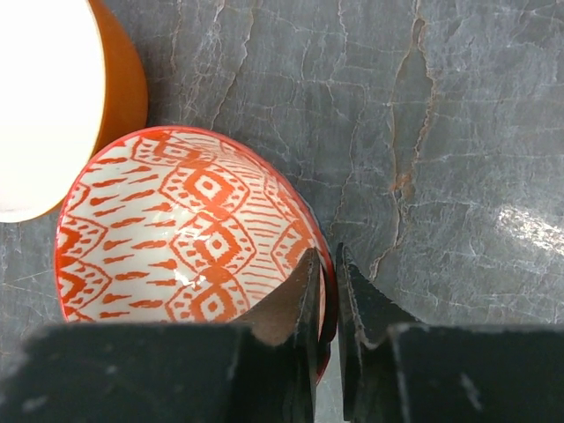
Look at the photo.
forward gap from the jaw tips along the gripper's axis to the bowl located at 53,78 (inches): 3.6
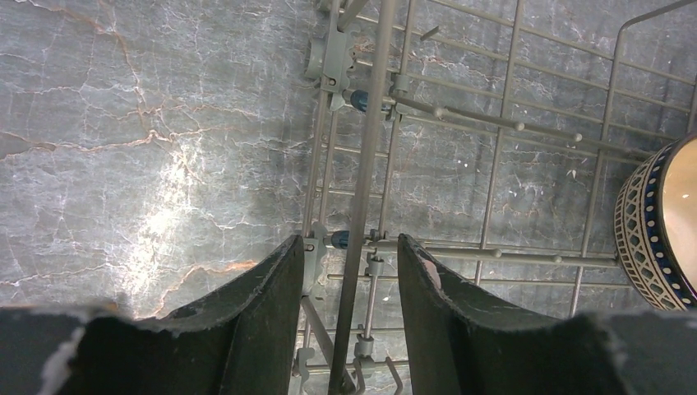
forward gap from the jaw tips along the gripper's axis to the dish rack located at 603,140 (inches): 7.3
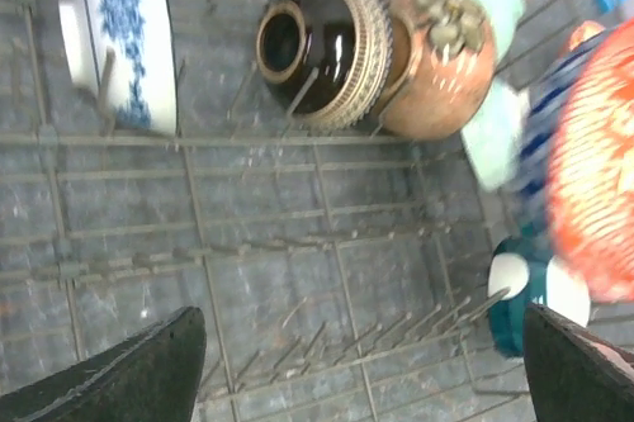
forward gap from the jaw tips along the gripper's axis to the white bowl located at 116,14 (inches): 8.4
